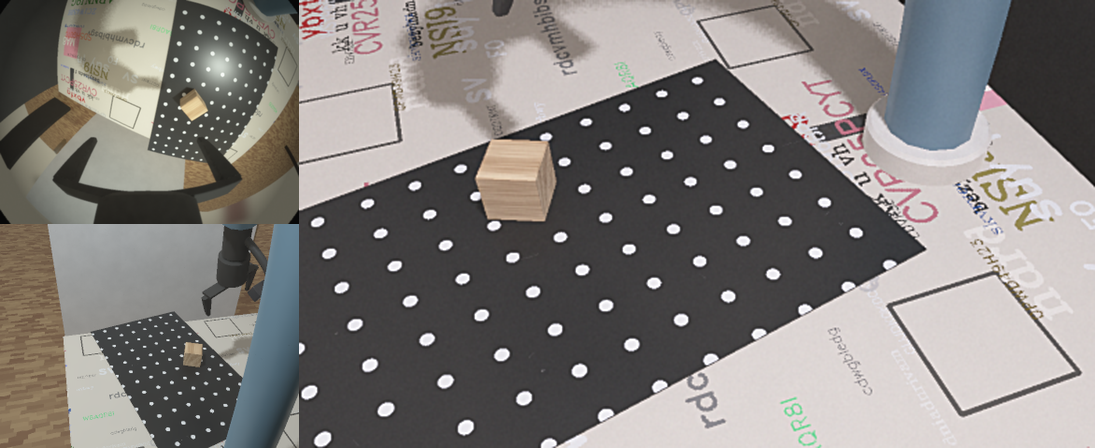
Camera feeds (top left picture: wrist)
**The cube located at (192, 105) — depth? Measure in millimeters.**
195

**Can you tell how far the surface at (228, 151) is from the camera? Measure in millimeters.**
284

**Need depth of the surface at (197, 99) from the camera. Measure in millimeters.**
187

